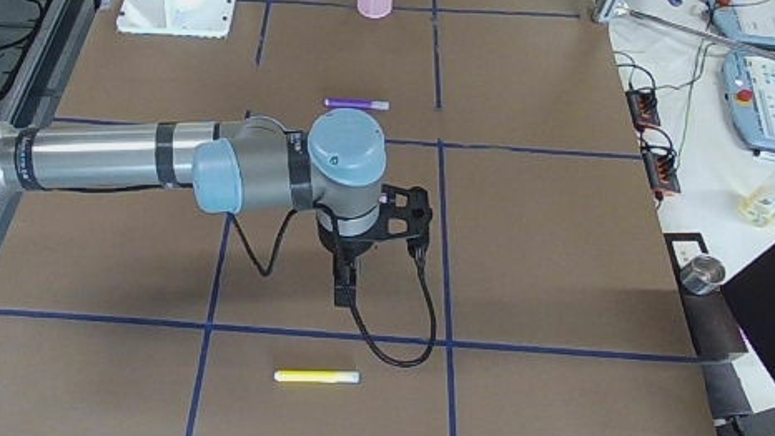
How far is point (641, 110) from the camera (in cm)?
138.0
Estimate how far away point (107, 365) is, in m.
0.987
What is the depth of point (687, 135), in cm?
137.8
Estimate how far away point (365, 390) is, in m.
0.966
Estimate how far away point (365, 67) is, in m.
1.361
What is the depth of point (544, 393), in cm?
96.3
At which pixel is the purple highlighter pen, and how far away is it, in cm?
(376, 104), 129.4 cm
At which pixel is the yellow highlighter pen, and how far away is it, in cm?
(330, 376), 97.1 cm
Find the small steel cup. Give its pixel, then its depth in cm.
(702, 275), 109.0 cm
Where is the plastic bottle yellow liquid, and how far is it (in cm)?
(760, 205), 121.3 cm
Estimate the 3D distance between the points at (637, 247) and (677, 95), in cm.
53.0
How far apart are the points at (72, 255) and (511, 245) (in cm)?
79.1
